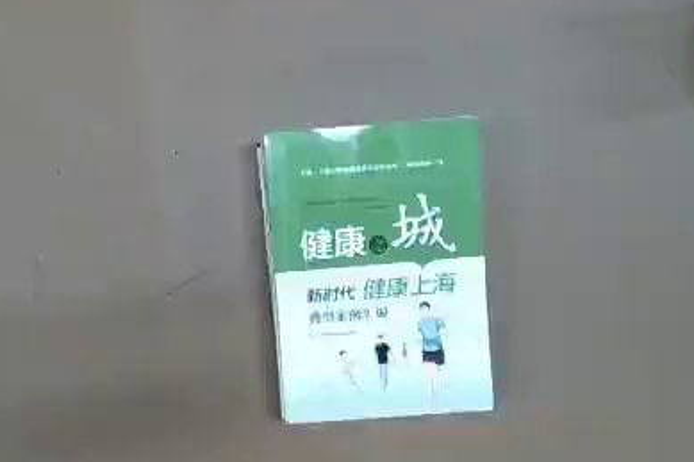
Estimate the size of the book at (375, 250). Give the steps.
Actual span ≈ 23.8 cm
Edge pixels: (367, 125), (386, 415)
Span in the image = √((386 − 367)² + (415 − 125)²) = 291 px
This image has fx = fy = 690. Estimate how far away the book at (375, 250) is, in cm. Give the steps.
Distance = focal length × actual span ÷ span in the image = 690 × 23.8 ÷ 291 = 56.4 cm
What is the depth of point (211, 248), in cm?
60.3
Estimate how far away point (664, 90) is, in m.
0.594
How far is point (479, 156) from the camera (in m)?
0.555
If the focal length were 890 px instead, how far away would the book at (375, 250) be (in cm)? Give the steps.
Distance = focal length × actual span ÷ span in the image = 890 × 23.8 ÷ 291 = 72.8 cm
